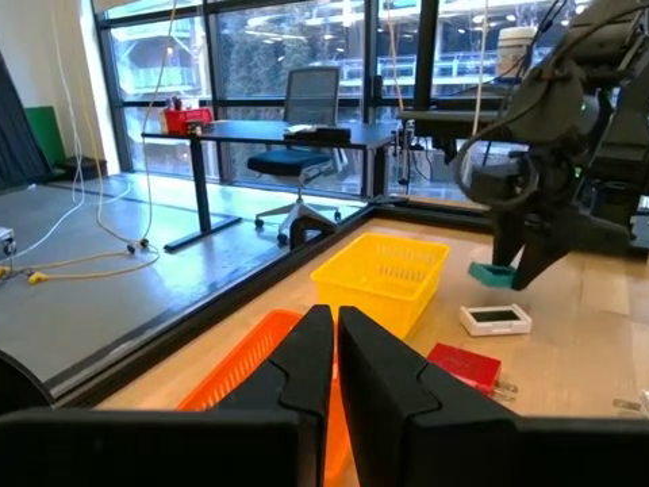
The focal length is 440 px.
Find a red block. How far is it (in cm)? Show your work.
Pixel: (473, 367)
Edge pixels: (436, 345), (496, 380)
Size in the image = √((496 − 436)² + (380 − 345)²) = 69 px
True size ≈ 5.7 cm
Distance from the camera = focal length × true size ÷ size in the image = 440 × 5.7 ÷ 69 = 36.3 cm
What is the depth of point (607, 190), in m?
0.614
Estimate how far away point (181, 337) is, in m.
0.450
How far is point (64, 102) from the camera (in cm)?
450.3
